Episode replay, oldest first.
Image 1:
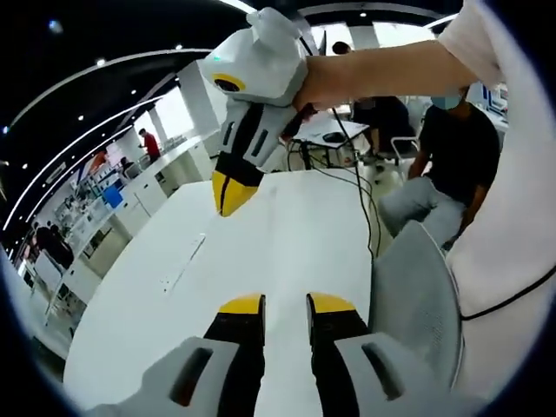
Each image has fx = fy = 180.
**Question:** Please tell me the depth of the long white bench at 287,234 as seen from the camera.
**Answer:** ~0.57 meters.

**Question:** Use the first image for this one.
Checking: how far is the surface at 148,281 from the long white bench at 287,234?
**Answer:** ~0.57 meters.

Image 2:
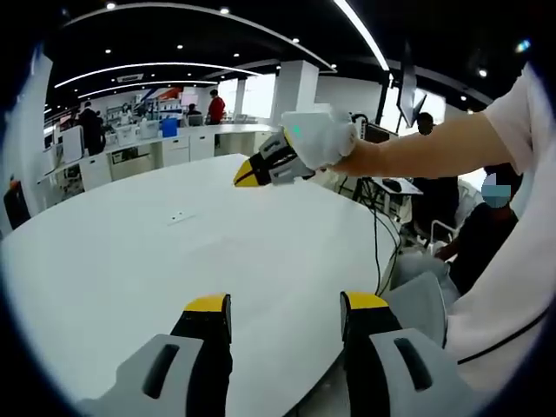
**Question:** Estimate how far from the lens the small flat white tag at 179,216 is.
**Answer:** ~0.55 meters.

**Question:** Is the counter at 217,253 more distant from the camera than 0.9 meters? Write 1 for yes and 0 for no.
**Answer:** 0

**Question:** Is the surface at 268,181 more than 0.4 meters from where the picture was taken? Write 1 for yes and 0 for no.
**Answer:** 0

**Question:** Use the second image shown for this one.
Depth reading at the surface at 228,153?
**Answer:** ~3.71 meters.

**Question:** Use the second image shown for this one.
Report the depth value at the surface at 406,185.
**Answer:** ~0.80 meters.

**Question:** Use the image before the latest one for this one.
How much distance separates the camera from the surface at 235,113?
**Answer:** ~0.17 meters.

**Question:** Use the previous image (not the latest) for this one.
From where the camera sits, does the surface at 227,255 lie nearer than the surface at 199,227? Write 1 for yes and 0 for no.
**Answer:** 1

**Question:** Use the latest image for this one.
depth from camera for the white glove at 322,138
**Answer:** ~0.18 meters.

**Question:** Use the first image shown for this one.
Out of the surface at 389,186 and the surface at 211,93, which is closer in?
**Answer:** The surface at 389,186.

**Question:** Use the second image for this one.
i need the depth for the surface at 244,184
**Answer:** ~0.29 meters.

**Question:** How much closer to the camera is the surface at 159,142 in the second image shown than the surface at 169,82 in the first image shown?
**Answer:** 1.62 meters.

